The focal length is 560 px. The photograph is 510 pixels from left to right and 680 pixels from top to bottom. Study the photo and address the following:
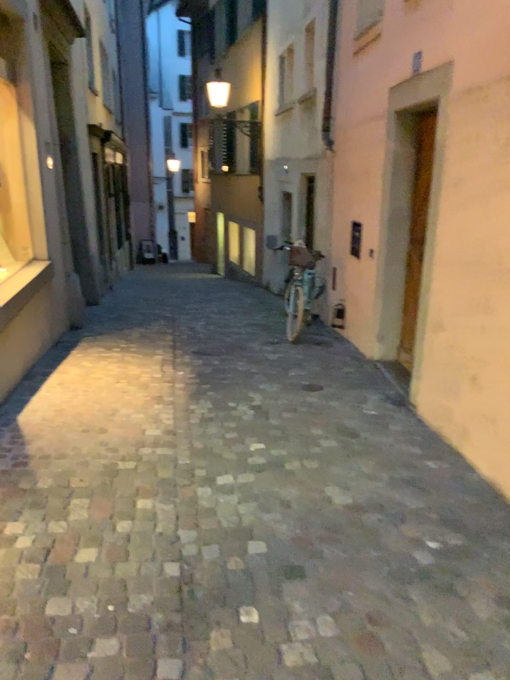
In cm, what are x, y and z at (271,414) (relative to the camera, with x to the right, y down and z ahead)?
(12, 58, 398)

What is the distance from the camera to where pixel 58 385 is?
14.7ft

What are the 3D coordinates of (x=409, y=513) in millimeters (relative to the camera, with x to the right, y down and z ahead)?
(716, 831, 2582)

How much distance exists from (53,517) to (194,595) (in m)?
0.83

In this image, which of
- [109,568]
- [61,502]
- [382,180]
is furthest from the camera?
[382,180]

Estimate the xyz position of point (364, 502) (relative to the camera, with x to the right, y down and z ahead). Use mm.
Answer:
(529, 816, 2693)

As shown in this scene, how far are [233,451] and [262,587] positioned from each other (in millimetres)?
1272

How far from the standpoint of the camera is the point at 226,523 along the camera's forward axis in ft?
8.34

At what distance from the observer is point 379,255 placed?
4906mm

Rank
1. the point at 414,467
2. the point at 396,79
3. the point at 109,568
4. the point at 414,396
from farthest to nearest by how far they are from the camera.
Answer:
the point at 396,79, the point at 414,396, the point at 414,467, the point at 109,568

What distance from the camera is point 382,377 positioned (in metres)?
4.80

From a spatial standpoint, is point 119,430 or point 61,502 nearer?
point 61,502

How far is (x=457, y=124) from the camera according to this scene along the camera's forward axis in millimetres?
3203

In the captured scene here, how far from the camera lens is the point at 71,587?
206 cm

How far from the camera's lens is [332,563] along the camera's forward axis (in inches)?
87.9

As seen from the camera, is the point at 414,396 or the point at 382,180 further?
the point at 382,180

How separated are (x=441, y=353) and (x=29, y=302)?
134 inches

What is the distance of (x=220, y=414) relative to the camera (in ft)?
13.1

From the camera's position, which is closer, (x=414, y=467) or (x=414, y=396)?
(x=414, y=467)

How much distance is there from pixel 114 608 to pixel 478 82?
9.92ft

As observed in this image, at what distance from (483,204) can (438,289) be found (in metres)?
0.81

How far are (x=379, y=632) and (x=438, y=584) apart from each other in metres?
0.35

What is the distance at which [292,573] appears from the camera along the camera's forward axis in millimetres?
2174
